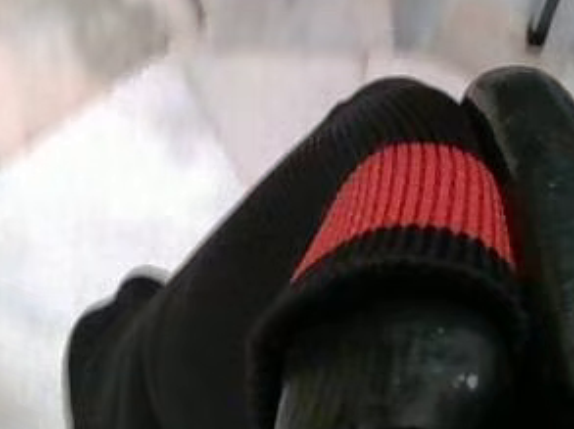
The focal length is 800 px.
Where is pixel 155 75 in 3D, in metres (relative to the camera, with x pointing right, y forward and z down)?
(-0.141, 0.871, -0.152)

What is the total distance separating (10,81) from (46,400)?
326mm

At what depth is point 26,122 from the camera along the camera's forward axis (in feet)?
2.706

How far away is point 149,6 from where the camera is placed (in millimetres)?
902

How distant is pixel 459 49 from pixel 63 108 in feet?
1.537

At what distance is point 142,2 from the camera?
901 millimetres

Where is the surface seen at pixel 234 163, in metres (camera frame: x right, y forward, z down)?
(-0.055, 0.851, -0.055)

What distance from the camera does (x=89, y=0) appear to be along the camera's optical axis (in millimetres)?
889

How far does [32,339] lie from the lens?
75.2 cm

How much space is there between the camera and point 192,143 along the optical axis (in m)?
0.850

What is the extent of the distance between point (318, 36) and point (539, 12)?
0.925 feet

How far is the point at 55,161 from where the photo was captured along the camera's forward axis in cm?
81.6

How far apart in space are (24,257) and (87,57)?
0.747ft

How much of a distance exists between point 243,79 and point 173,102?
8.4cm

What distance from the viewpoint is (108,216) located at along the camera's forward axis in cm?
80.6

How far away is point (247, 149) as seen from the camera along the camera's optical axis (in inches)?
33.82

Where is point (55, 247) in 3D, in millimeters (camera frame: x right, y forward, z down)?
(-219, 785, 30)

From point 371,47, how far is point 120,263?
386 millimetres
